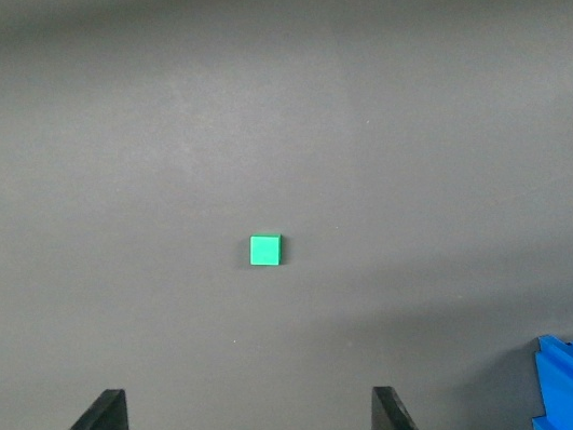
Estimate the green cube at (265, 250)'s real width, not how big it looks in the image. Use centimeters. about 4.2 cm
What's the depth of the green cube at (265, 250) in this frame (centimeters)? about 53.9 cm
